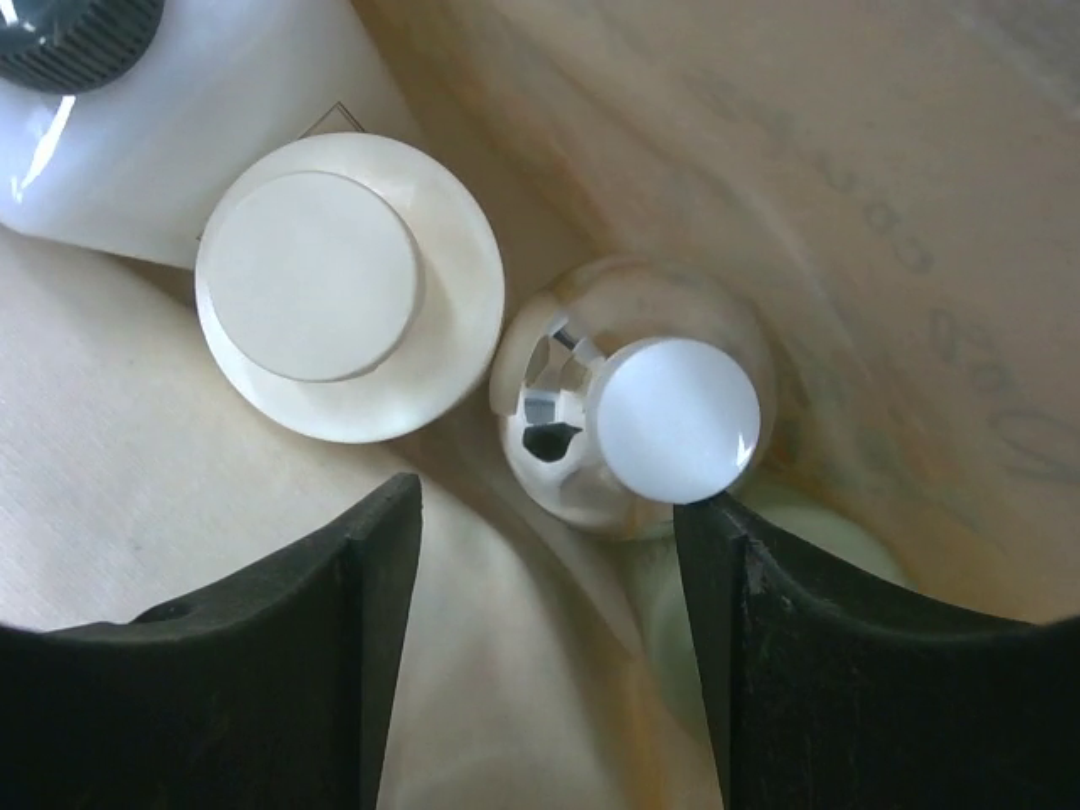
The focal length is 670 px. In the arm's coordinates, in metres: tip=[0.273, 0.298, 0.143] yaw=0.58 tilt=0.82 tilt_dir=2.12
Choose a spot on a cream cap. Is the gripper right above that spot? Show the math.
Cream cap: at (346, 287)
Where the gripper would land: (545, 478)
Gap right in the image ≈ -0.037 m
Gap up in the image ≈ 0.041 m
Image right, in the arm's axes = (cos(yaw), sin(yaw)) = (cos(0.58), sin(0.58)) = (0.836, 0.548)
Image up, in the arm's axes = (-sin(yaw), cos(yaw)) = (-0.548, 0.836)
Move = gap right · image right + gap up · image up = -0.037 · (0.836, 0.548) + 0.041 · (-0.548, 0.836) = (-0.053, 0.014) m
Target = tip + move = (0.273, 0.298) + (-0.053, 0.014) = (0.220, 0.312) m
Length of the move = √((-0.053)² + 0.014²) = 0.055 m
Lined up (within 0.02 m)? 0.055 ≥ 0.02, so no
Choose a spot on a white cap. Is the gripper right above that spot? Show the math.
White cap: at (675, 414)
Where the gripper would land: (545, 478)
Gap right in the image ≈ 0.021 m
Gap up in the image ≈ 0.018 m
Image right, in the arm's axes = (cos(yaw), sin(yaw)) = (cos(0.58), sin(0.58)) = (0.836, 0.548)
Image up, in the arm's axes = (-sin(yaw), cos(yaw)) = (-0.548, 0.836)
Move = gap right · image right + gap up · image up = 0.021 · (0.836, 0.548) + 0.018 · (-0.548, 0.836) = (0.008, 0.027) m
Target = tip + move = (0.273, 0.298) + (0.008, 0.027) = (0.281, 0.325) m
Length of the move = √(0.008² + 0.027²) = 0.028 m
Lined up (within 0.02 m)? 0.028 ≥ 0.02, so no
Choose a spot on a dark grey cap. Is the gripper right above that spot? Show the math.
Dark grey cap: at (76, 34)
Where the gripper would land: (545, 478)
Gap right in the image ≈ -0.069 m
Gap up in the image ≈ 0.075 m
Image right, in the arm's axes = (cos(yaw), sin(yaw)) = (cos(0.58), sin(0.58)) = (0.836, 0.548)
Image up, in the arm's axes = (-sin(yaw), cos(yaw)) = (-0.548, 0.836)
Move = gap right · image right + gap up · image up = -0.069 · (0.836, 0.548) + 0.075 · (-0.548, 0.836) = (-0.099, 0.025) m
Target = tip + move = (0.273, 0.298) + (-0.099, 0.025) = (0.174, 0.323) m
Length of the move = √((-0.099)² + 0.025²) = 0.102 m
Lined up (within 0.02 m)? 0.102 ≥ 0.02, so no
